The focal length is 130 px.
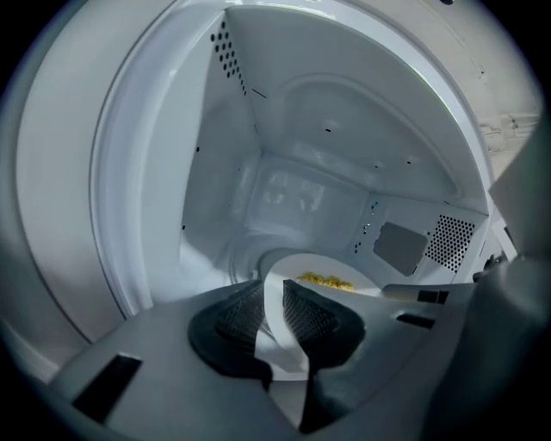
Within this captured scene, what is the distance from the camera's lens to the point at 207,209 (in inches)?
5.06

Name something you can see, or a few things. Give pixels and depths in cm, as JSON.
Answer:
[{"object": "white plate", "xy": [321, 268], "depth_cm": 14.1}]

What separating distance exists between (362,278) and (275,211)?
0.723 ft

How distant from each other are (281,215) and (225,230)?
14.6 cm

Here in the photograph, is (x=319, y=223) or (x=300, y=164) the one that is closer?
(x=300, y=164)

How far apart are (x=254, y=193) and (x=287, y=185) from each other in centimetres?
7.8

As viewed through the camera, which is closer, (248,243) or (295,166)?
(248,243)

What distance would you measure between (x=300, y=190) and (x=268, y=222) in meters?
0.107

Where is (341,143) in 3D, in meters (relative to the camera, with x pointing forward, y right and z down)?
(0.154, 0.093, -0.105)

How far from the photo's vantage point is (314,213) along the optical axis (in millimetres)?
304

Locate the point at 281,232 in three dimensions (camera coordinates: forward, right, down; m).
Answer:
(0.310, 0.016, 0.034)

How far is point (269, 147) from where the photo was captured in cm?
22.6

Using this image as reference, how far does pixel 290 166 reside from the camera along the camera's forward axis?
10.78 inches

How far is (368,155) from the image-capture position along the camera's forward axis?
6.09 inches

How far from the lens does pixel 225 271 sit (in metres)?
0.139

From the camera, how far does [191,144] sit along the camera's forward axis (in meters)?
0.047

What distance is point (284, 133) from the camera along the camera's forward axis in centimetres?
16.4

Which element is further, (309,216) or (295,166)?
(309,216)
